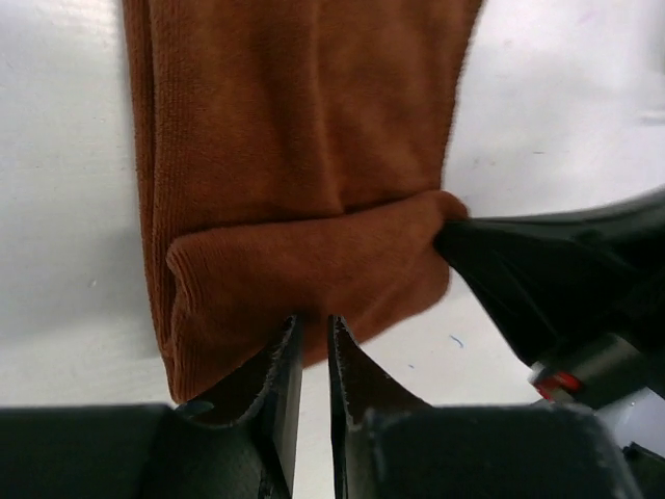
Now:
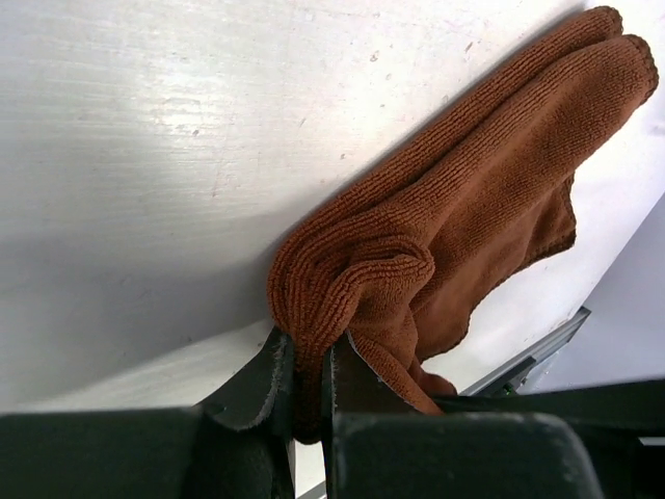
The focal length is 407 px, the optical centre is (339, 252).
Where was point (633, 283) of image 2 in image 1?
out of view
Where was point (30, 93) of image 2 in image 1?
out of view
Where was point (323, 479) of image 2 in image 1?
moved
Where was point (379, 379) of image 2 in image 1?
on the gripper
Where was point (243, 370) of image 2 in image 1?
on the gripper
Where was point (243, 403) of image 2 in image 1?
on the gripper
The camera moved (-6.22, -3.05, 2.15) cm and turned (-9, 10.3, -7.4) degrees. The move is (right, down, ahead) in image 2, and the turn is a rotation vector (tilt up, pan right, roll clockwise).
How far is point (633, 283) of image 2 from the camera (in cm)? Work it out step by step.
Same point in image 1: out of view, so can't triangulate
Estimated depth ≈ 63.5 cm
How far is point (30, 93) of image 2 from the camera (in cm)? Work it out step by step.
Same point in image 1: out of view, so can't triangulate
Estimated depth ≈ 7.2 cm
